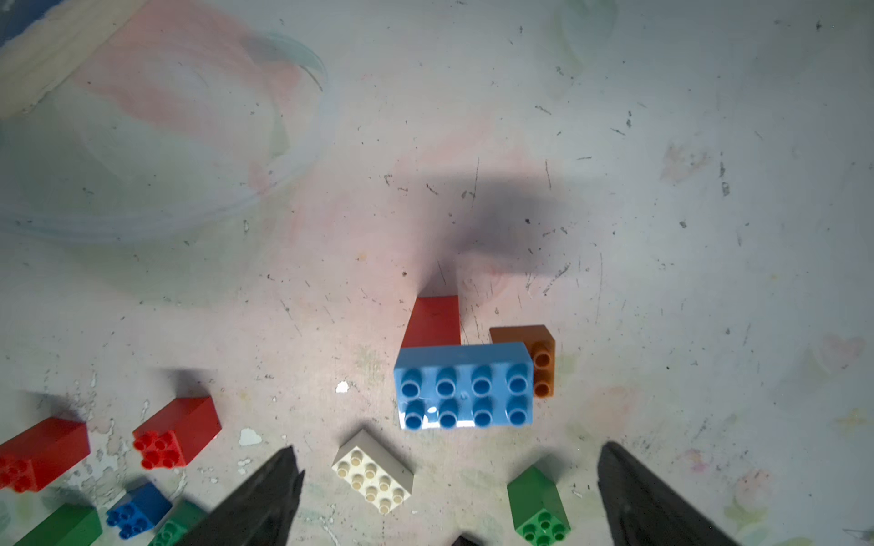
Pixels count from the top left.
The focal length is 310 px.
The length of the blue oblong plastic brick at (499, 365) is what? Give it in millimetres. 61
